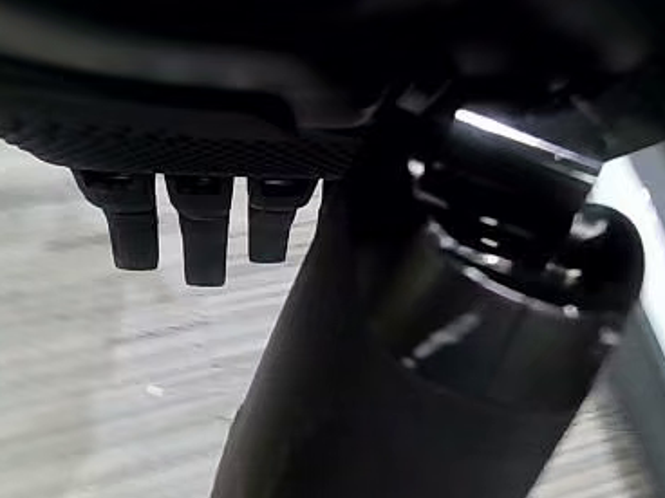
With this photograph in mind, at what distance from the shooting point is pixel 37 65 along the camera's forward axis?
0.181ft

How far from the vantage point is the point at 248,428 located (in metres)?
0.074

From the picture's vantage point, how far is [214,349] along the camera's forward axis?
1.922ft

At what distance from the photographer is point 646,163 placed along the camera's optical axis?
62.8cm

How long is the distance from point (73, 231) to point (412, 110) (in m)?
0.605

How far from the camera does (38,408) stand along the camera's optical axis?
1.683ft

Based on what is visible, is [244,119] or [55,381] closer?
[244,119]

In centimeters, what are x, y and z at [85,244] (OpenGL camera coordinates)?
(-27.7, 0.5, -58.5)

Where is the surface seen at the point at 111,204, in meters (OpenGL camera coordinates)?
(-0.051, 0.010, -0.122)

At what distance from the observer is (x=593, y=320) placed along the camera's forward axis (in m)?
0.052

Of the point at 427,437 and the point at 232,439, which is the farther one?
the point at 232,439

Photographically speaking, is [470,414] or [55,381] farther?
[55,381]

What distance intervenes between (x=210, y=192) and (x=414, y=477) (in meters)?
0.081

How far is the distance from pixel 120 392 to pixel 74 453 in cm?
7.2

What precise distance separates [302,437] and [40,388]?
55.5 centimetres

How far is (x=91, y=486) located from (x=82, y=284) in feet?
0.687

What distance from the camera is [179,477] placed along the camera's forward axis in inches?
20.90

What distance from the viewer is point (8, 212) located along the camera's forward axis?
573mm

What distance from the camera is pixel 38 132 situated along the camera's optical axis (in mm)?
68

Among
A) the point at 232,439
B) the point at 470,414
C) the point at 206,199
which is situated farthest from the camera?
the point at 206,199

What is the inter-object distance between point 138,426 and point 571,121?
561 mm

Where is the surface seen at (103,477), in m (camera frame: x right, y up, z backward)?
(-0.227, -0.228, -0.510)

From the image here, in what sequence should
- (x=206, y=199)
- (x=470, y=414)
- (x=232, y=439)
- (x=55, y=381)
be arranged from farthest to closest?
(x=55, y=381) > (x=206, y=199) > (x=232, y=439) > (x=470, y=414)
